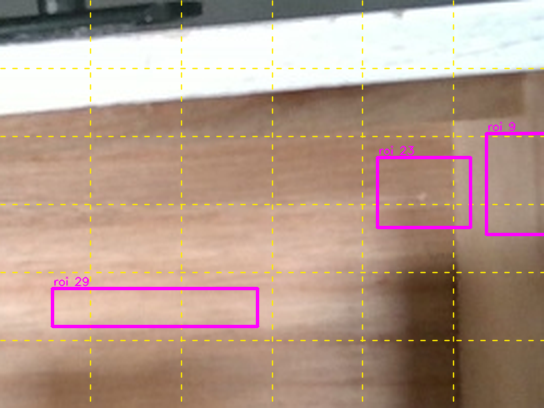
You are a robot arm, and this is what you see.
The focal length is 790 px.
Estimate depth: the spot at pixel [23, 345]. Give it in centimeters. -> 17.1 cm
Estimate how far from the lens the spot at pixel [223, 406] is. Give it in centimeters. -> 18.0 cm
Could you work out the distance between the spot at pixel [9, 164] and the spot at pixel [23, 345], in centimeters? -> 4.1 cm
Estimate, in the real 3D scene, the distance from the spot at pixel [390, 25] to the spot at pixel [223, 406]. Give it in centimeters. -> 10.8 cm
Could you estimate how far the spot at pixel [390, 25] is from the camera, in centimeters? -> 10.0 cm
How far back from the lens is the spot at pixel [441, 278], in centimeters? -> 17.9 cm
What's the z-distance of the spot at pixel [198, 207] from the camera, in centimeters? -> 17.0 cm
